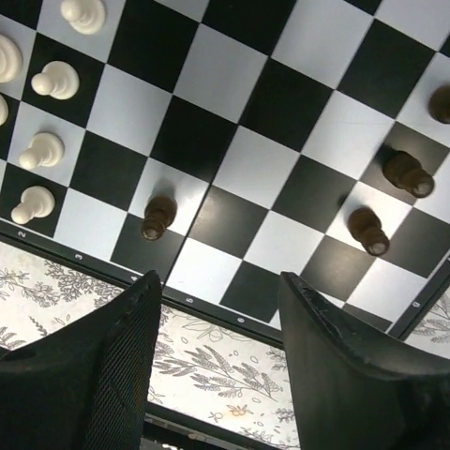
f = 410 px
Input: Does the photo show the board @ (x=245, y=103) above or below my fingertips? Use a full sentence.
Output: The board @ (x=245, y=103) appears above the fingertips in the photo.
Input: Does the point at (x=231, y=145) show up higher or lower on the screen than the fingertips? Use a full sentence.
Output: In the picture, the point at (x=231, y=145) appears higher than the fingertips.
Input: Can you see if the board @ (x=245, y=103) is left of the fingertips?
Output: no
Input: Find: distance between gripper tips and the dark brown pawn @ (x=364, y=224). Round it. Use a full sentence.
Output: Right now, the dark brown pawn @ (x=364, y=224) is 8cm from the gripper tips.
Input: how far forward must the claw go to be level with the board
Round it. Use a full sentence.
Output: In the gripper's forward direction, the gap from the tips to the board measures 8cm.
